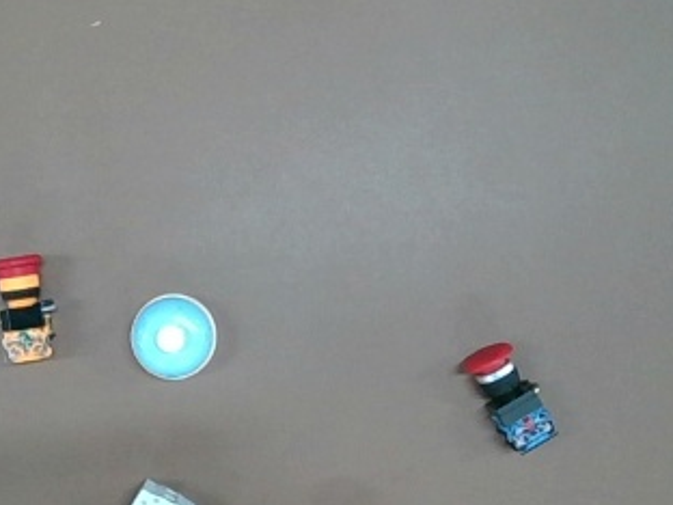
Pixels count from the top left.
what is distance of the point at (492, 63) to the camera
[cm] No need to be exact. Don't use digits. sixty-six centimetres
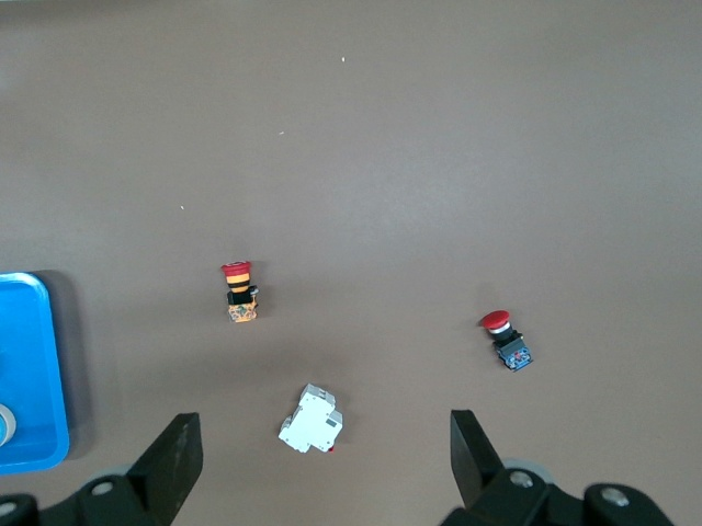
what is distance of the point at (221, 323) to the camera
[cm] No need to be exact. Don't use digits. fifty-eight centimetres
